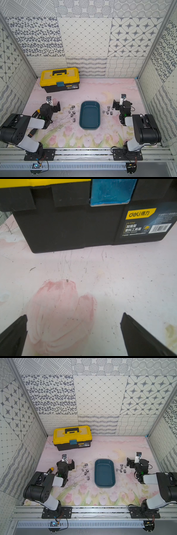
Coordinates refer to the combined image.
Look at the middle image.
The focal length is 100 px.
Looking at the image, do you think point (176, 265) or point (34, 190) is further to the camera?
point (176, 265)

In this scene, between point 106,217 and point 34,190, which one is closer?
point 34,190

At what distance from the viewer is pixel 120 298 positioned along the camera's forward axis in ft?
0.59

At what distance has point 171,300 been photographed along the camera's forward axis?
0.19m

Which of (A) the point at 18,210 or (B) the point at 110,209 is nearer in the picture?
(A) the point at 18,210

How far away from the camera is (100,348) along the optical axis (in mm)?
135

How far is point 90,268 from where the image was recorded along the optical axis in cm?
21.4

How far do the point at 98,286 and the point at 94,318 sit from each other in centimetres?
5.4

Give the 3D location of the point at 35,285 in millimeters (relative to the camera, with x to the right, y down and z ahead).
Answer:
(-102, 32, 180)

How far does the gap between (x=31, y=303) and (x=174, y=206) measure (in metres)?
0.31

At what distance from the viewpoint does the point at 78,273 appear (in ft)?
0.67

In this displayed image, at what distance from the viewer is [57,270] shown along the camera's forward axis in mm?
204

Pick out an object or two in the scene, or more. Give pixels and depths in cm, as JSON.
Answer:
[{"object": "yellow-lidded black toolbox", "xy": [65, 225], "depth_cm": 18.6}]

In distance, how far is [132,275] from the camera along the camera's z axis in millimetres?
212

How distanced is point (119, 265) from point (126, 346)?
0.481 feet

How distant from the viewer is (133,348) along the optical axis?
88mm

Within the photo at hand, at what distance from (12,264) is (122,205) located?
0.25 meters

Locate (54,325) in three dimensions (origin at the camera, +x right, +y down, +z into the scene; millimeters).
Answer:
(-51, 81, 144)
